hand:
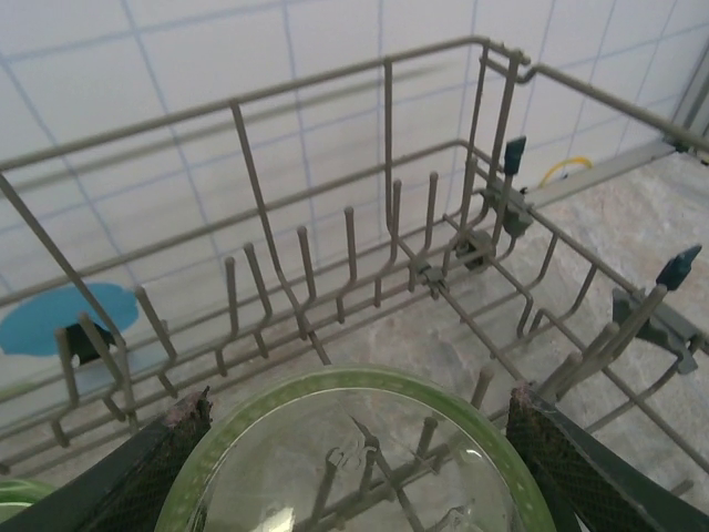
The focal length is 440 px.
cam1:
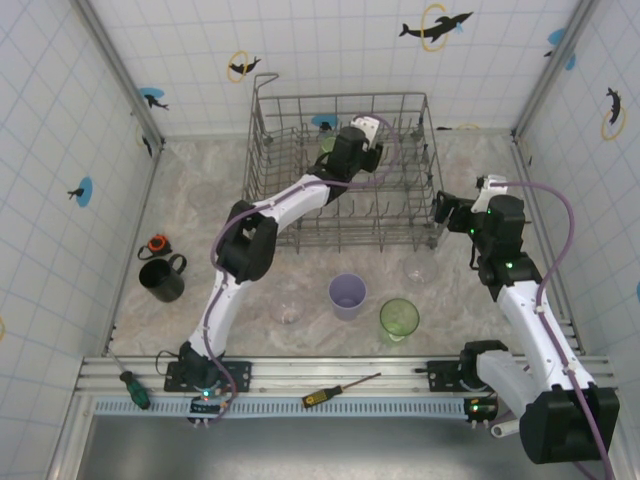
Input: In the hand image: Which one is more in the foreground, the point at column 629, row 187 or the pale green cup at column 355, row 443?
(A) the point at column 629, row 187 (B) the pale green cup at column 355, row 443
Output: B
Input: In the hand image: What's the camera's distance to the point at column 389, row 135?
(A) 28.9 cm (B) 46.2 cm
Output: A
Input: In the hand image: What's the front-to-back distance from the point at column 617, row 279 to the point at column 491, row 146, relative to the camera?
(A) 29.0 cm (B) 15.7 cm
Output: B
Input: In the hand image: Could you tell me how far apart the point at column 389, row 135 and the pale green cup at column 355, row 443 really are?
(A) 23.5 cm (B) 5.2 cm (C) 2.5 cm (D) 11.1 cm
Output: A
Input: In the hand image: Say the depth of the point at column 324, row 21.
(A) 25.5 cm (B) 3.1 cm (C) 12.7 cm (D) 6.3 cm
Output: A
